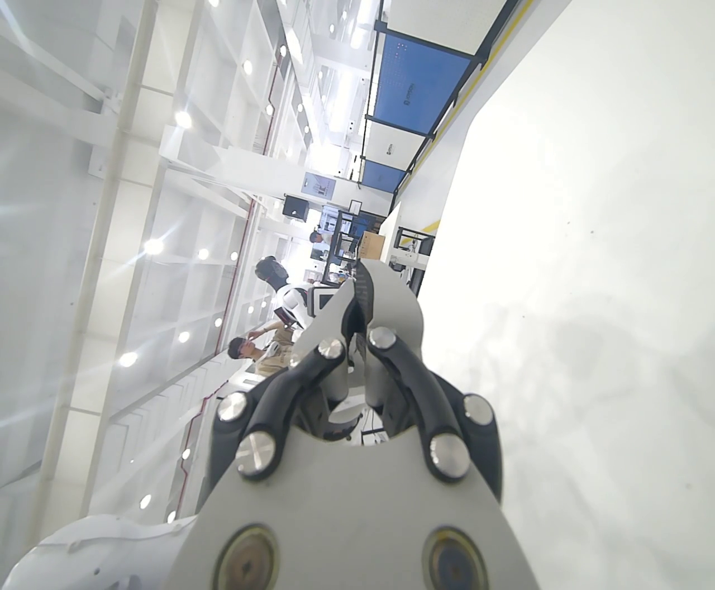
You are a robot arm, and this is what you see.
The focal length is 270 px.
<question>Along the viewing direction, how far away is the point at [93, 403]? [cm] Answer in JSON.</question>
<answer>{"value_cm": 264.1}</answer>
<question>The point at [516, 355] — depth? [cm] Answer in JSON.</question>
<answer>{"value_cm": 24.2}</answer>
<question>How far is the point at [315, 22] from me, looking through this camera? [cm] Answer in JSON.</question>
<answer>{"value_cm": 419.8}</answer>
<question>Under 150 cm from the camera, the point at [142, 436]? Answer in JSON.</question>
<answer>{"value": false}</answer>
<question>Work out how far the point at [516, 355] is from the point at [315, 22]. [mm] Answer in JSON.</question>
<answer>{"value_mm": 6008}</answer>
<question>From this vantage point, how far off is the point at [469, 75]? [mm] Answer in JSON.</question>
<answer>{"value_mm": 2595}</answer>
